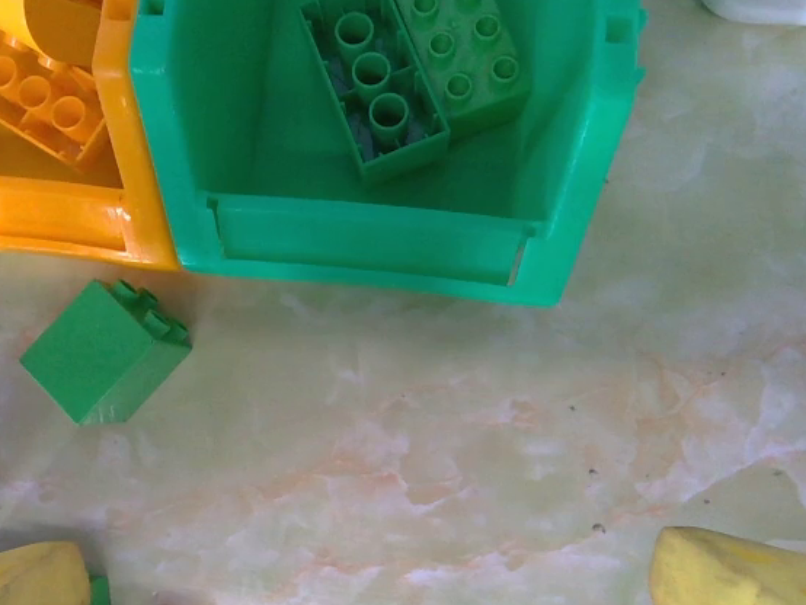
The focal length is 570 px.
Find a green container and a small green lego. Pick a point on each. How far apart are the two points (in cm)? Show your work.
Green container: at (381, 239), depth ≈ 16.7 cm
Small green lego: at (104, 348), depth ≈ 18.5 cm
Difference across the image ≈ 9.6 cm
Depth difference = 18.5 − 16.7 = 1.8 cm
Straight-line distance = √(difference across the image² + depth difference²) = √(9.6² + 1.8²) = 9.8 cm
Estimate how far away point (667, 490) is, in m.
0.192
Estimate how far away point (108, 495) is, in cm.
21.3
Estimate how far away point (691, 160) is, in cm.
20.1
